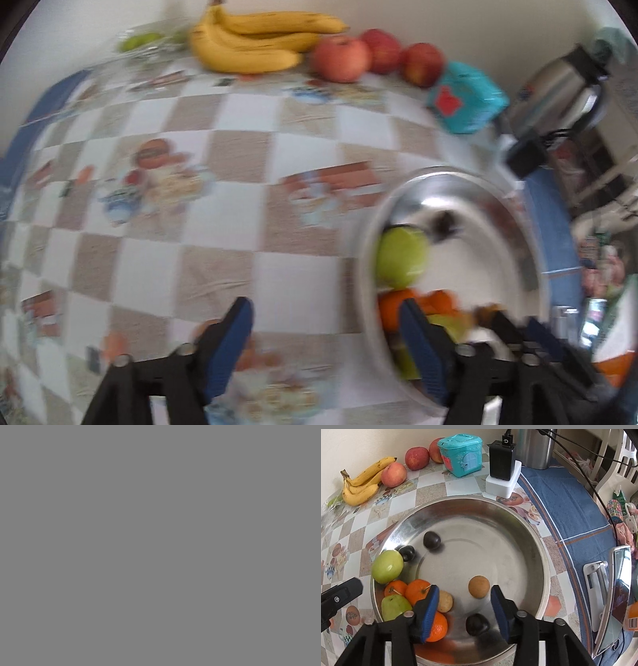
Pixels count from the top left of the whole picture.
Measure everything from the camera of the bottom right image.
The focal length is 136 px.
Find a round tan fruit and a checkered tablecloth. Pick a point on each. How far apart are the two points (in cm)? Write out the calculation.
Round tan fruit: at (478, 587), depth ≈ 15.5 cm
Checkered tablecloth: at (429, 491), depth ≈ 25.6 cm
Gap in the image plane ≈ 19.4 cm
Depth gap = 25.6 - 15.5 = 10.1 cm
Distance = √(gap in the image plane² + depth gap²) = √(19.4² + 10.1²) = 21.9 cm
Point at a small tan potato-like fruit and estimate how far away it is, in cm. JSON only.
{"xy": [445, 601], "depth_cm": 14.6}
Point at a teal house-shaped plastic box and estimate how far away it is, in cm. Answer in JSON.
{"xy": [461, 455], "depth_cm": 21.3}
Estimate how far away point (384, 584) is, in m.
0.167
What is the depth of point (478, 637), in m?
0.140
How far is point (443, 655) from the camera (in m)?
0.121
